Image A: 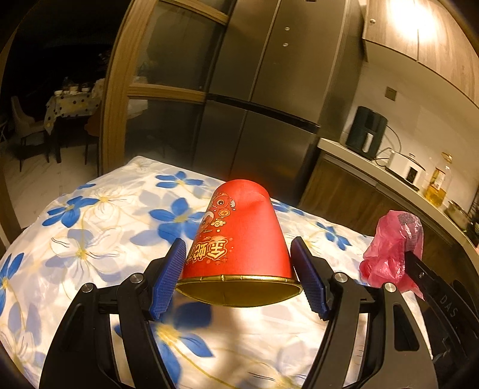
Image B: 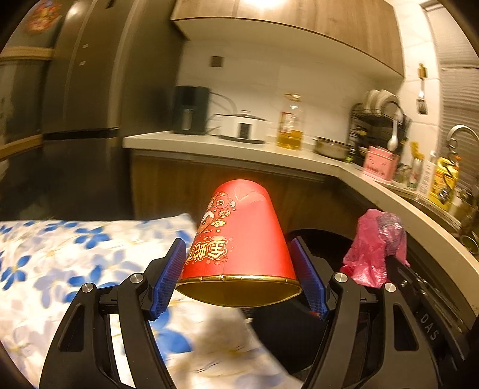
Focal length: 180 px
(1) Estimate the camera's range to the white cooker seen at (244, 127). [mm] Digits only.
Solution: 909
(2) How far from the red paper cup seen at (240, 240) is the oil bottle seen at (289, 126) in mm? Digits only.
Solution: 1026
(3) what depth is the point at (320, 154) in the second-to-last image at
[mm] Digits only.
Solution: 810
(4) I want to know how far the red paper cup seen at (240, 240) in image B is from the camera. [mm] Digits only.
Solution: 101
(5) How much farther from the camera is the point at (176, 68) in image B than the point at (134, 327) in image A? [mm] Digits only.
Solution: 977
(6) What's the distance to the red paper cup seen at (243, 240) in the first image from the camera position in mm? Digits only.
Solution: 101
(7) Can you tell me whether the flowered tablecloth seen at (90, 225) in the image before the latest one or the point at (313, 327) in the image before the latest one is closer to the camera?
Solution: point at (313, 327) in the image before the latest one
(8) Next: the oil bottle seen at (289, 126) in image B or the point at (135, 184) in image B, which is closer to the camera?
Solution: point at (135, 184) in image B
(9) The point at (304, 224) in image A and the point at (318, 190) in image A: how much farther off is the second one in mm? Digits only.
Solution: 503
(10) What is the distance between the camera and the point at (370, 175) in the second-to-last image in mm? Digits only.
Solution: 664
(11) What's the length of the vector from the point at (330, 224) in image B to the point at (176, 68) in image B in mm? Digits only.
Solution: 1350
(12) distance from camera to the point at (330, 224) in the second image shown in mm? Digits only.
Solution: 761
